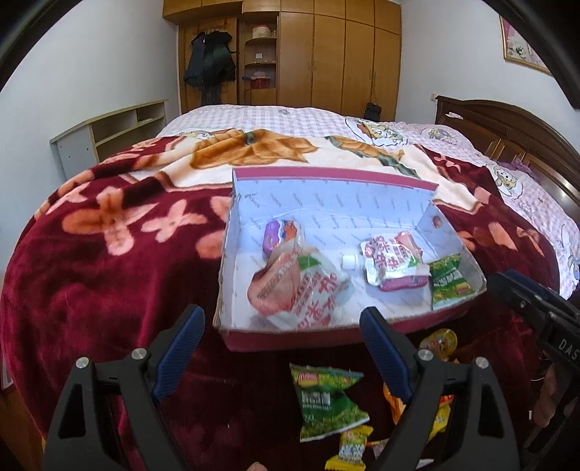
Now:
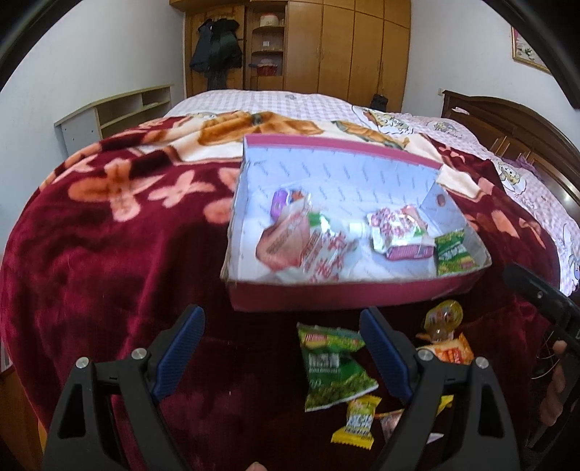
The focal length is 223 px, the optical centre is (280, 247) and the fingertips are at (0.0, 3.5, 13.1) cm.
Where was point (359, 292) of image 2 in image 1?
[350, 333]
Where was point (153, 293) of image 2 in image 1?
[150, 334]
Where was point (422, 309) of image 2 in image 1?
[416, 339]
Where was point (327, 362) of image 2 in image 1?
[319, 399]
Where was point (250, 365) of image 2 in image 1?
[246, 401]
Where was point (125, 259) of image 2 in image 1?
[122, 298]
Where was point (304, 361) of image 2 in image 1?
[297, 397]
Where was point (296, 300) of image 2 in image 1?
[288, 343]
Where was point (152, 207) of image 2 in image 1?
[145, 240]
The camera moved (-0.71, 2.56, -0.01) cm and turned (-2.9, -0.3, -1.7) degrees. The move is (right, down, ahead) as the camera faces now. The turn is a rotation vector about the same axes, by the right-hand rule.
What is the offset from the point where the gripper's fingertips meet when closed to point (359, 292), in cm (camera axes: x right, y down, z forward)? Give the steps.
Match in image 1: (350, 333)
Lens distortion: too large to triangulate
Estimated depth ≈ 16.1 cm
Right of the camera ≈ 6.1 cm
Down from the camera ≈ 3.5 cm
From the fingertips = (right, down, depth) − fingertips = (6.1, 3.5, 16.1) − (0.0, 3.5, 13.1) = (6.1, 0.0, 3.0) cm
Is that point where the fingertips would close? no
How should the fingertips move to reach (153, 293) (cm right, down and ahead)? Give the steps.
Match in image 1: (150, 334)
Lens distortion: too large to triangulate
Estimated depth ≈ 16.6 cm
Right of the camera ≈ -10.9 cm
Down from the camera ≈ 4.0 cm
From the fingertips = (right, down, depth) − fingertips = (-10.9, 4.0, 16.6) − (0.0, 3.5, 13.1) = (-10.9, 0.5, 3.5) cm
Is that point where the fingertips would close? no
